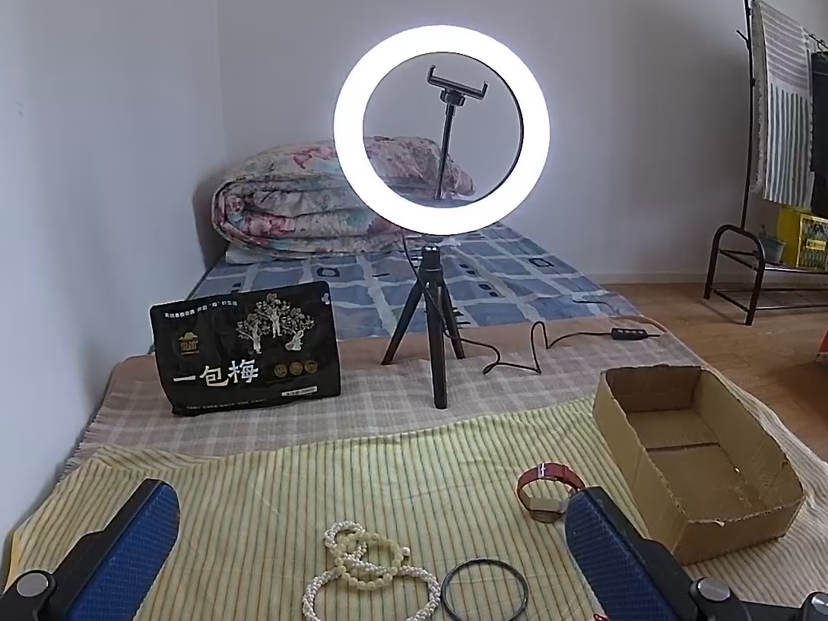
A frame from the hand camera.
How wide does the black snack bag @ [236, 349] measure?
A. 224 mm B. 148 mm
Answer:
B.
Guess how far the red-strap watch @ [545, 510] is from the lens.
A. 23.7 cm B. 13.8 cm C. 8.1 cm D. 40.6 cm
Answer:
D.
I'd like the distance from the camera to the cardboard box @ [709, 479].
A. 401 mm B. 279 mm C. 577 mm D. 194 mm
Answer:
A.
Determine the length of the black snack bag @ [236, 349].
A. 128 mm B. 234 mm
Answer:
B.
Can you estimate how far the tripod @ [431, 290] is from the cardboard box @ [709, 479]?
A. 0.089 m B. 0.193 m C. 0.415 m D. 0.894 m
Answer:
C.
